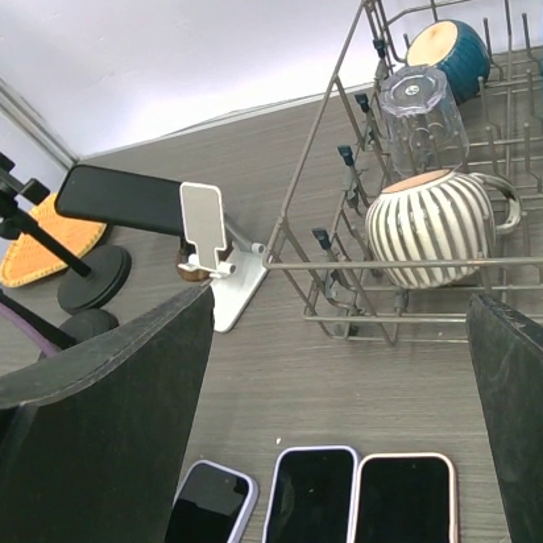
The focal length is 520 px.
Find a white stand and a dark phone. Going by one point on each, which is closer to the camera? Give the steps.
White stand: pixel (237, 277), depth ≈ 59.4 cm
Dark phone: pixel (215, 494), depth ≈ 43.6 cm
Comparison: 43.6 < 59.4
Answer: dark phone
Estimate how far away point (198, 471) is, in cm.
45.7
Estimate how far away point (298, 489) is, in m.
0.410
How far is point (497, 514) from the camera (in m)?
0.357
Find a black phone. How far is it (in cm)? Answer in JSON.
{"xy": [311, 501], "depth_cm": 40.0}
